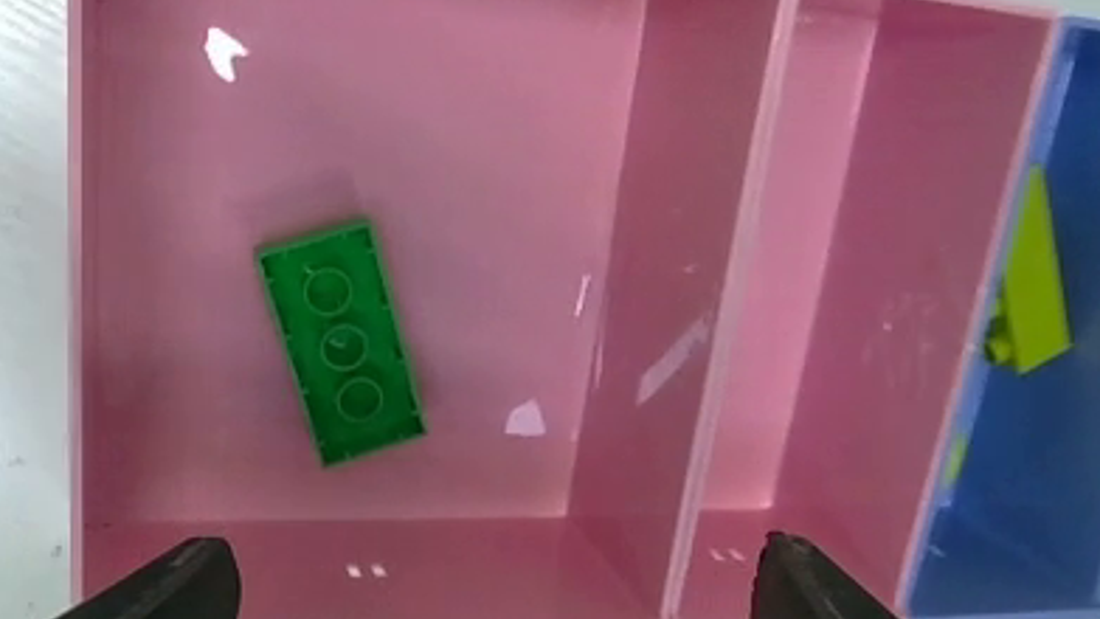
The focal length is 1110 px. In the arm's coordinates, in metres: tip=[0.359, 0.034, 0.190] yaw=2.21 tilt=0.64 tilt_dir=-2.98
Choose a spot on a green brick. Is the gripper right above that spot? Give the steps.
Green brick: at (324, 277)
Going straight down, the gripper lands at: (278, 325)
Offset right in the image ≈ 0.013 m
Offset up in the image ≈ 0.012 m
Image right, in the arm's axes = (cos(yaw), sin(yaw)) = (cos(2.21), sin(2.21)) = (-0.597, 0.803)
Image up, in the arm's axes = (-sin(yaw), cos(yaw)) = (-0.803, -0.597)
Move = offset right * image right + offset up * image up = 0.013 * (-0.597, 0.803) + 0.012 * (-0.803, -0.597) = (-0.017, 0.003) m
Goal = tip + move = (0.359, 0.034) + (-0.017, 0.003) = (0.342, 0.037) m
Length of the move = sqrt((-0.017)^2 + 0.003^2) = 0.017 m
Lined up (within 0.02 m)? 0.017 < 0.02, so yes
